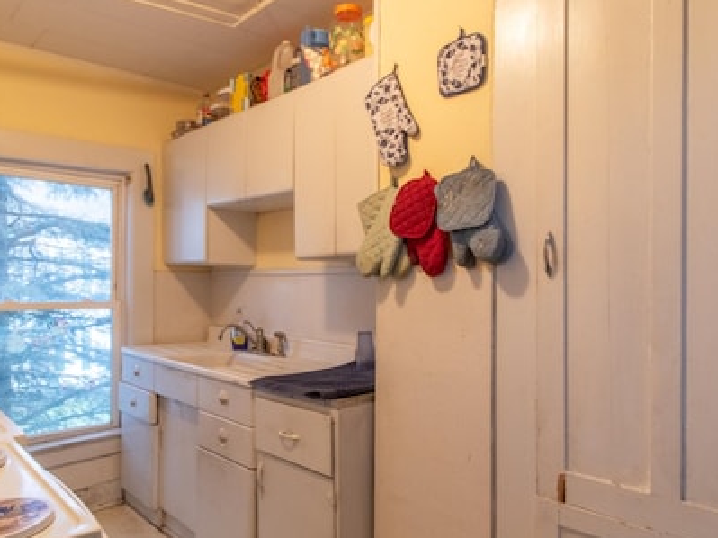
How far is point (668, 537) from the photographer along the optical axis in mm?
1128

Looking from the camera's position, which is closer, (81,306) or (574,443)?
(574,443)

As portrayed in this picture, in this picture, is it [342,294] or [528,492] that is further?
[342,294]

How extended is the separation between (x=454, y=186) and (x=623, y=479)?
85cm

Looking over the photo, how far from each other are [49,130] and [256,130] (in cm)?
128

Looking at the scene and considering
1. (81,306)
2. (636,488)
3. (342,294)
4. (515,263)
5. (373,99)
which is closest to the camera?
(636,488)

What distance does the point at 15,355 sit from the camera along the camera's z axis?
2793 millimetres

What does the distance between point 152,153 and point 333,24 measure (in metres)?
1.54

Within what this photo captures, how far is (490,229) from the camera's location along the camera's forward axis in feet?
4.65

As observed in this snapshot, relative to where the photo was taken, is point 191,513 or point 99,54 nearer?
point 191,513

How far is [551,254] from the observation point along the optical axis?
4.39ft

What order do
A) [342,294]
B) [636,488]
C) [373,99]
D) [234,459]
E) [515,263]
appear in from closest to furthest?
1. [636,488]
2. [515,263]
3. [373,99]
4. [234,459]
5. [342,294]

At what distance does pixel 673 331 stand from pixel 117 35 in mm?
2775

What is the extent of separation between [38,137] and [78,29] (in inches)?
24.4

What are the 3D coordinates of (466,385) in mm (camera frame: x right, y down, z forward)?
(308, 339, 1514)

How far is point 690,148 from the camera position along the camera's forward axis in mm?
1136

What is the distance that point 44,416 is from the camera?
2.87m

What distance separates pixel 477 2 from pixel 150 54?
2.07 metres

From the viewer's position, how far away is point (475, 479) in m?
1.48

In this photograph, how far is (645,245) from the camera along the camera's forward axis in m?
1.19

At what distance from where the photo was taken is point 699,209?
3.68 ft

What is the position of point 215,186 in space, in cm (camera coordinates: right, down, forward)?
(-77, -44, 281)

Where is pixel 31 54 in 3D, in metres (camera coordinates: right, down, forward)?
(-1.78, -1.15, 2.83)
